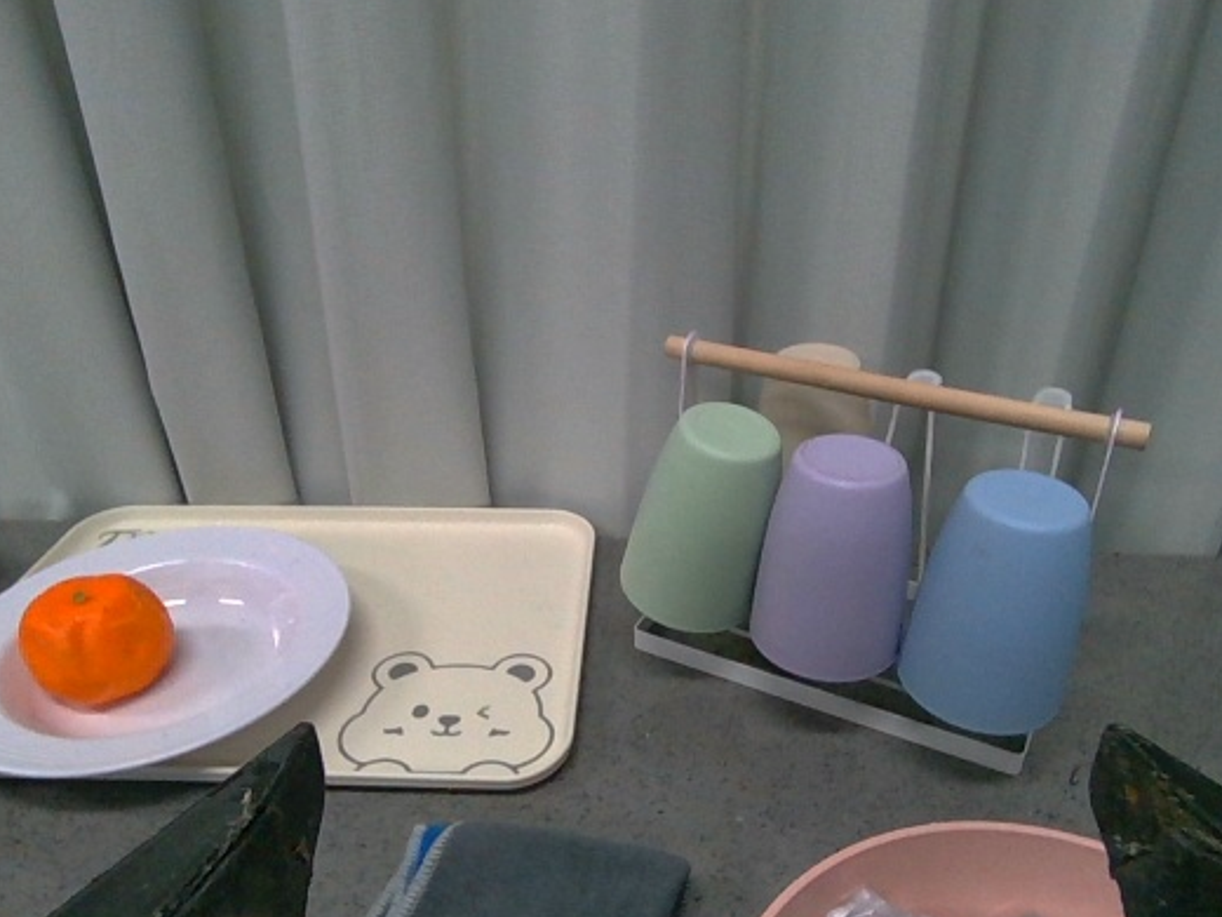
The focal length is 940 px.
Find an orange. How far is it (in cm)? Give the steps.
Pixel: (97, 638)
Edges: (66, 578), (126, 698)
Span in pixels = sqrt((126 - 66)^2 + (698 - 578)^2) = 134 px
Actual span: about 7.6 cm
Distance from the camera = focal length * actual span / span in pixels = 940 * 7.6 / 134 = 53.3 cm
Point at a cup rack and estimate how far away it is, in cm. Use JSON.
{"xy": [880, 704], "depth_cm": 50.8}
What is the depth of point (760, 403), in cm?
56.4
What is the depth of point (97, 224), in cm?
59.4
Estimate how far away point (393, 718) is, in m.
0.522
